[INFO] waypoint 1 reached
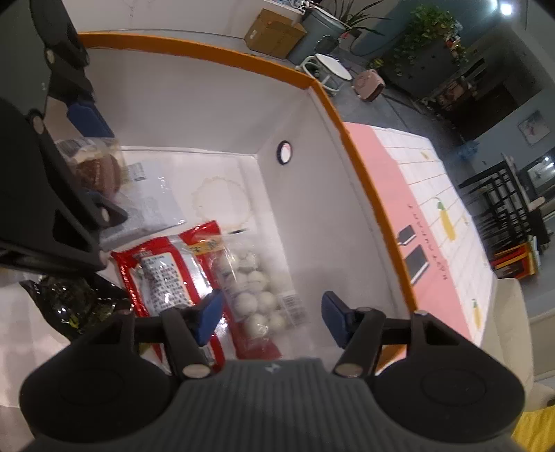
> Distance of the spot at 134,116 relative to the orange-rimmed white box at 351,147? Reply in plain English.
Close to 171 millimeters.
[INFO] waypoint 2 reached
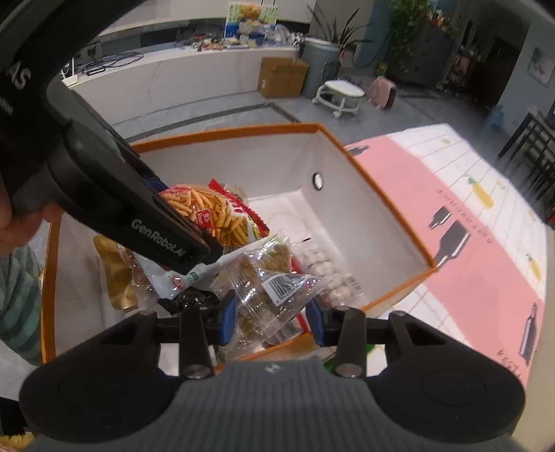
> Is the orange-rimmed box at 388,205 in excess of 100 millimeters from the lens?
yes
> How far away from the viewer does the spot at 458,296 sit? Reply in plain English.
Estimated at 313 millimeters.
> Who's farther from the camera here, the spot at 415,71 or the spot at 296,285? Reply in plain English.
The spot at 415,71 is farther.
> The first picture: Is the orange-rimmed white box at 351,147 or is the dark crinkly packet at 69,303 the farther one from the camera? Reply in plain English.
The orange-rimmed white box is the farther one.
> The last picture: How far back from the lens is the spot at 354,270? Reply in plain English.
Around 294 millimeters.
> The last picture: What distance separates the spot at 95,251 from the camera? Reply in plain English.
Looks like 253 millimeters.
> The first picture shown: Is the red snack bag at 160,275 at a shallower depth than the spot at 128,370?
no
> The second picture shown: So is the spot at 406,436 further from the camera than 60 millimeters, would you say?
no
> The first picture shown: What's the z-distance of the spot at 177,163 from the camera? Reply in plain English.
It's roughly 228 millimeters from the lens.
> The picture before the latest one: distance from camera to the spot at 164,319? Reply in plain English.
The spot at 164,319 sits about 82 millimeters away.
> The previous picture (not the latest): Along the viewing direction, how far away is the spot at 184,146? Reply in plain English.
That's 231 millimeters.
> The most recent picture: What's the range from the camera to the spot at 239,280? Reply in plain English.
It's roughly 146 millimeters from the lens.
